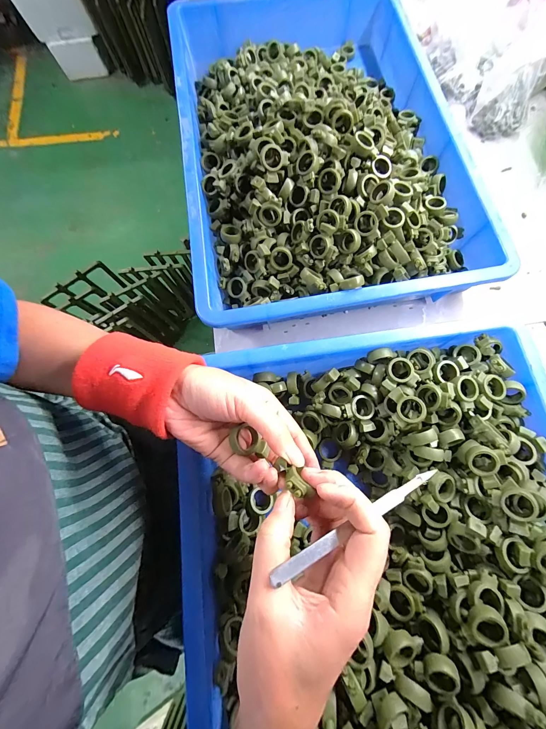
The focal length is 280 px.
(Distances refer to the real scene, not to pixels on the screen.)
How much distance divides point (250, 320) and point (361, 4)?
1.942ft

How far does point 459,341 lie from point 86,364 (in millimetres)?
373

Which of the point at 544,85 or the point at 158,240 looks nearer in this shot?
the point at 544,85

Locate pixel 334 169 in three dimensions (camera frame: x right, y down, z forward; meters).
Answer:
(0.072, -0.225, 0.302)

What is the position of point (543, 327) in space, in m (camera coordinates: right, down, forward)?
(0.374, -0.053, 0.360)

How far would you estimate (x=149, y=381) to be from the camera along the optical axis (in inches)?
9.05

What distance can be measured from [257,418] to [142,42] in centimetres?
220.9

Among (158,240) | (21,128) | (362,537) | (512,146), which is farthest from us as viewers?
(21,128)

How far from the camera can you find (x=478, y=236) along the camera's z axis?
33.3 centimetres

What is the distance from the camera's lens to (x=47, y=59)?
4.897ft

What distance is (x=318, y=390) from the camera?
32.2 centimetres

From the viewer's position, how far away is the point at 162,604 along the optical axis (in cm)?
34.3

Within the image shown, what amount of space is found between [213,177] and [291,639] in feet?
1.438

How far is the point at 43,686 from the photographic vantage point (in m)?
0.175

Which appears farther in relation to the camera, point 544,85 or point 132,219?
point 132,219

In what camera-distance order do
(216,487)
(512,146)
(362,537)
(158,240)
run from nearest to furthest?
(362,537), (216,487), (512,146), (158,240)

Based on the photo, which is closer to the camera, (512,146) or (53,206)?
(512,146)

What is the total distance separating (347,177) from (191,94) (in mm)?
291

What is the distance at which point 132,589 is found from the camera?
0.817 ft

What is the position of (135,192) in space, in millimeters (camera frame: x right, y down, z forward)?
(-664, -854, 1371)

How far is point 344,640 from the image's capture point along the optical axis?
0.159 metres

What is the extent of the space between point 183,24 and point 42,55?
1.872 meters

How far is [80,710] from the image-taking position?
193mm
